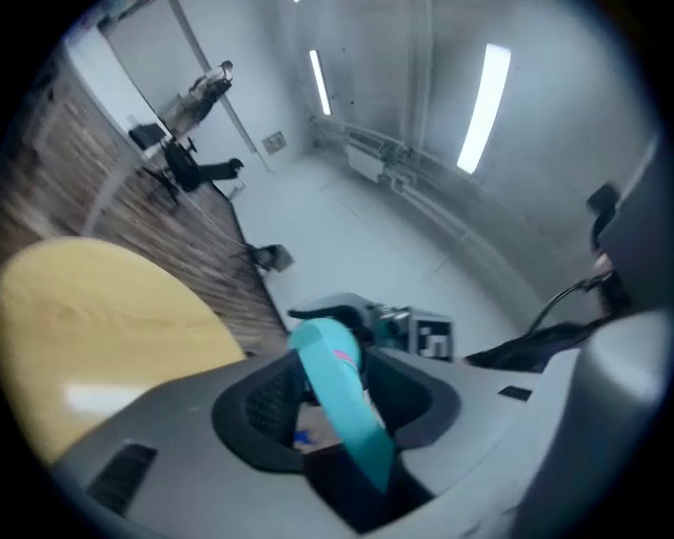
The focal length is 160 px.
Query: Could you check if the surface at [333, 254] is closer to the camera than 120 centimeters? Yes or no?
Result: no
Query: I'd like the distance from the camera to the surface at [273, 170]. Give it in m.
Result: 4.23
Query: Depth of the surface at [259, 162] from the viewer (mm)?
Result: 3809
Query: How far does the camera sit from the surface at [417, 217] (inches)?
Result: 110
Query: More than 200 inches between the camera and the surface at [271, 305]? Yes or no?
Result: no
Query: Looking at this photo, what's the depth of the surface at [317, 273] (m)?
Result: 2.75
